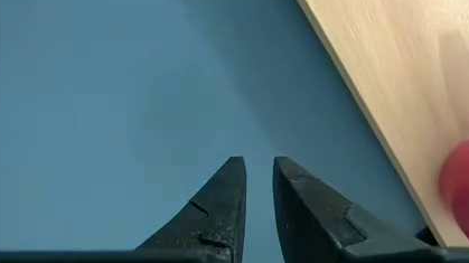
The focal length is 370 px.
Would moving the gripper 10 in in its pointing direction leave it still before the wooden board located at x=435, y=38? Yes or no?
No
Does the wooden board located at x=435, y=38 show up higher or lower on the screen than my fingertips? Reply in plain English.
The wooden board located at x=435, y=38 is higher in the picture.
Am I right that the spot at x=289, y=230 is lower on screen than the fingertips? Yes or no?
Yes.
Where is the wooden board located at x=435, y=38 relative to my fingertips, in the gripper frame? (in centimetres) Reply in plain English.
Measured from the fingertips in the tool frame, the wooden board located at x=435, y=38 lies 11.0 cm to the right, 2.4 cm up and 12.2 cm forward.
